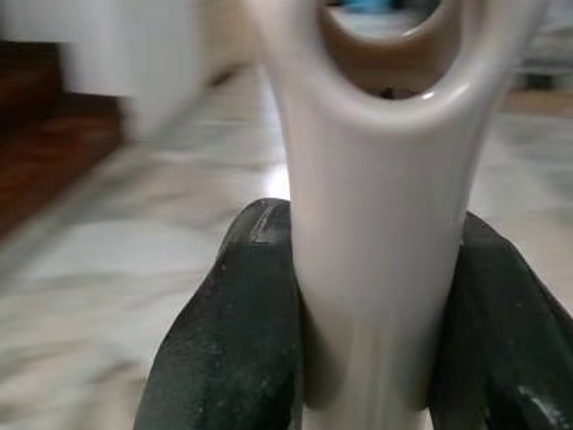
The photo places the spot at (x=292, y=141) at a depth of 61 mm.
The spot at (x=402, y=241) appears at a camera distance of 61 mm.
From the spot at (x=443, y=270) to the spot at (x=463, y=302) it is 7 mm.
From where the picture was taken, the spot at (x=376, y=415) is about 80 mm away.
